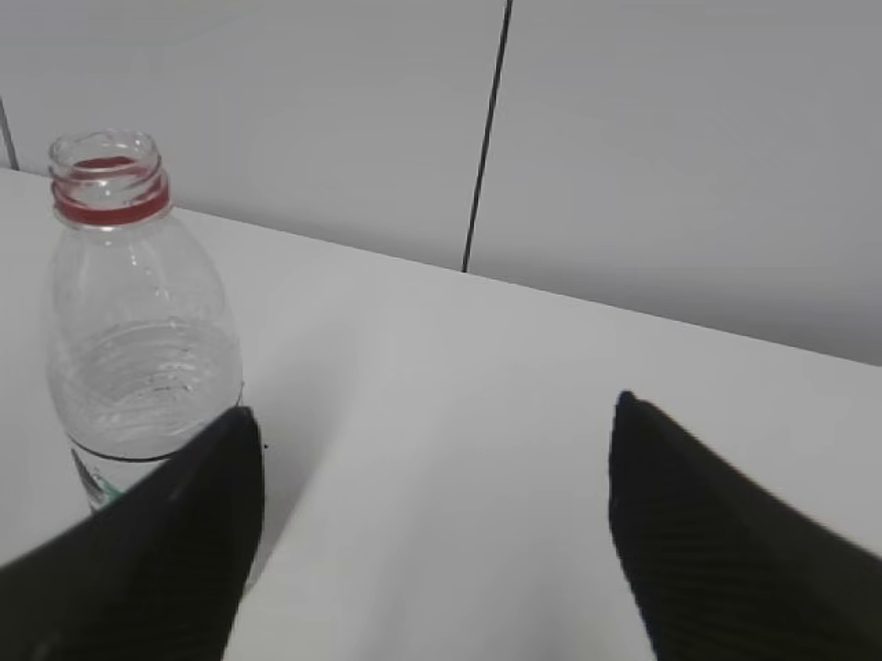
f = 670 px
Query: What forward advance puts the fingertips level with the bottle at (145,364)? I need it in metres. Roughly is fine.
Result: 0.09 m
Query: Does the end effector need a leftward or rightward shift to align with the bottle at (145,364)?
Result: Left
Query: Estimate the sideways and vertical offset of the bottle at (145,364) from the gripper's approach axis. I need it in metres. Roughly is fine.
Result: 0.09 m left; 0.03 m down
